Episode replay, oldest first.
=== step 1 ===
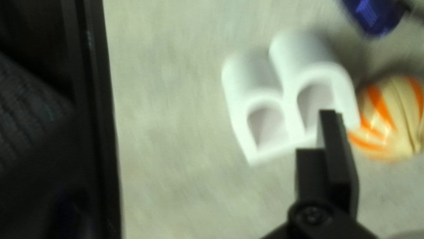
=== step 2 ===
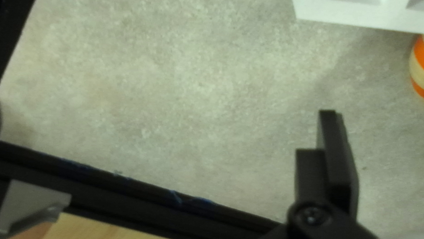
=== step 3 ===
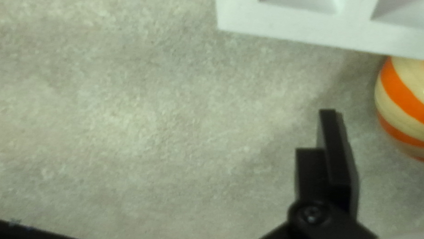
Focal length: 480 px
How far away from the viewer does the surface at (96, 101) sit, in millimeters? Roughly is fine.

175

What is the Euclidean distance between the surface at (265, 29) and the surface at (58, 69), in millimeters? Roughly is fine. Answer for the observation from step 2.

91

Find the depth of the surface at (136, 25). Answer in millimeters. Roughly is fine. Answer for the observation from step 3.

154

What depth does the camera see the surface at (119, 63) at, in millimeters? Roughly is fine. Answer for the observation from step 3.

164

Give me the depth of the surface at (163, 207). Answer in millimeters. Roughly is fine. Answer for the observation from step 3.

219

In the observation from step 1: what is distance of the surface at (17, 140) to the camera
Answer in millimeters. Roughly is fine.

481

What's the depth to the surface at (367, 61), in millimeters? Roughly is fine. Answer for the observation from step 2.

213

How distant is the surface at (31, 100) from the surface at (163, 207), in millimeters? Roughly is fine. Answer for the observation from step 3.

76

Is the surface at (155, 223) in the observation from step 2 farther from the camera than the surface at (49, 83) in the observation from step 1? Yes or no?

no

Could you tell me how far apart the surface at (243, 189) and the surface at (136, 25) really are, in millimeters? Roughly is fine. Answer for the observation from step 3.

92

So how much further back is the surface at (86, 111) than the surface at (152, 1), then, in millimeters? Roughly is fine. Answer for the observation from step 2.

44

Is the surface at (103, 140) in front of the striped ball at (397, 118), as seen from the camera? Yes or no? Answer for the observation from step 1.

no

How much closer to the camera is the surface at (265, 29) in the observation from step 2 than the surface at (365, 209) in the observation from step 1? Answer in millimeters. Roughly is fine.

155

